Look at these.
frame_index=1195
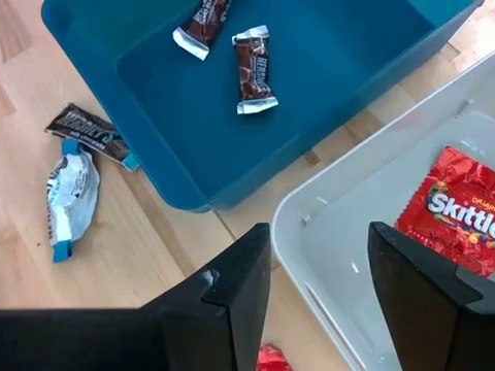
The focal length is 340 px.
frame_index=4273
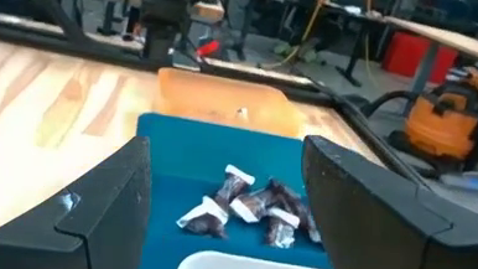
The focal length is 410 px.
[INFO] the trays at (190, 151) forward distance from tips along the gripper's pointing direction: 11 inches
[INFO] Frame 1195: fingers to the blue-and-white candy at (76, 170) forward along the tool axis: 6 inches
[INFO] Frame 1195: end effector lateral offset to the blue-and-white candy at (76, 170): left: 7 inches
